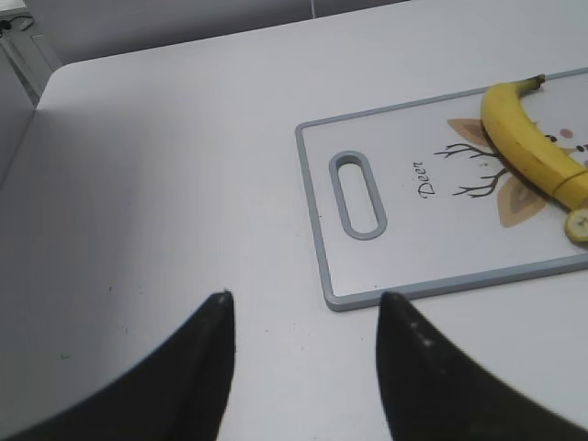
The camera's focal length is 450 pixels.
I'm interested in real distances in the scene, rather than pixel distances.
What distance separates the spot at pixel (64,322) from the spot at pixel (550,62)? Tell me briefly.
Around 543 mm, point to point.
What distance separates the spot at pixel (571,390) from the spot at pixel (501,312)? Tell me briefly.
Around 63 mm, point to point.
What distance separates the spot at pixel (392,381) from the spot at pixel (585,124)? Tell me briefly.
Around 416 mm, point to point.
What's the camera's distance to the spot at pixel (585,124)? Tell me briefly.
Around 425 mm.
